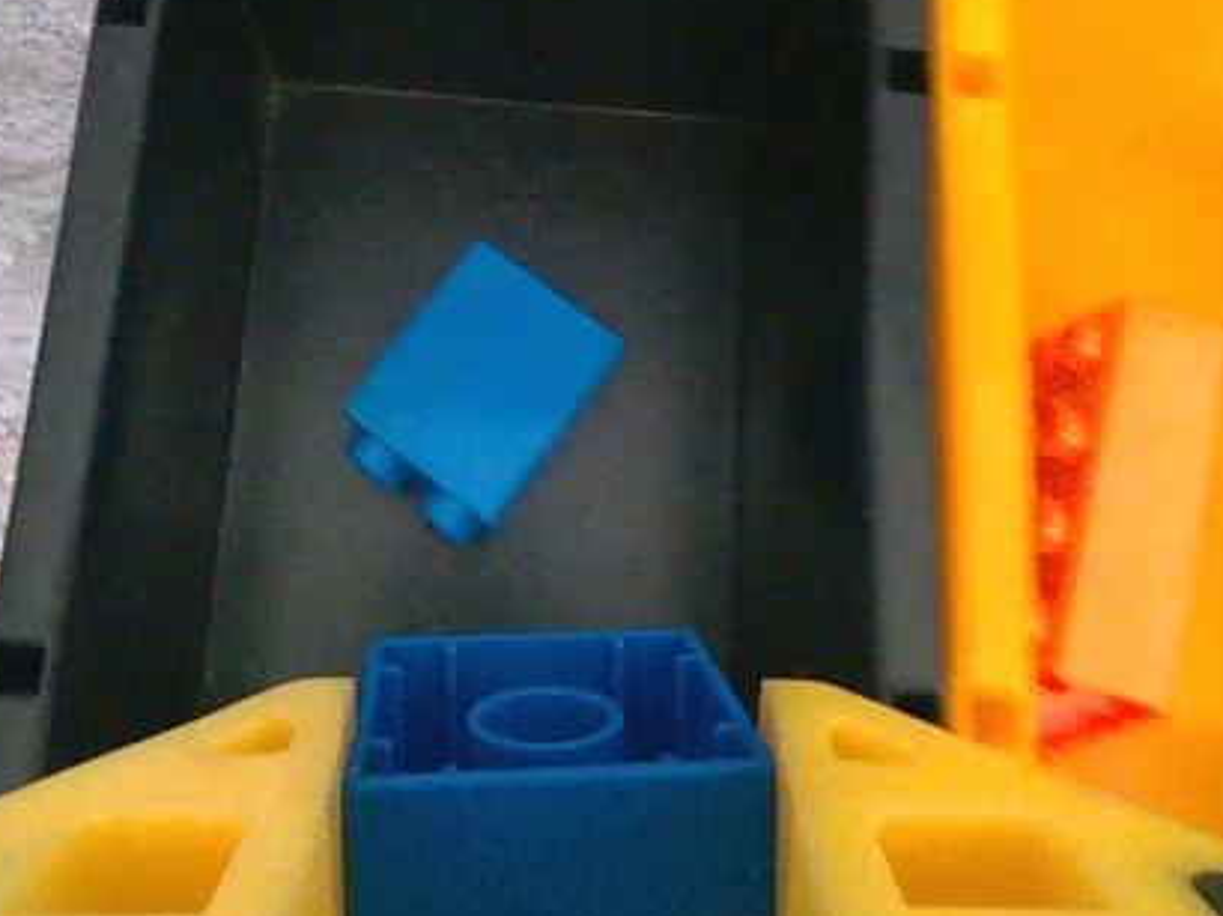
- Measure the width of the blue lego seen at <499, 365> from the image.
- 3.2 cm
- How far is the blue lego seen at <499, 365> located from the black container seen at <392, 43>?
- 6.8 cm
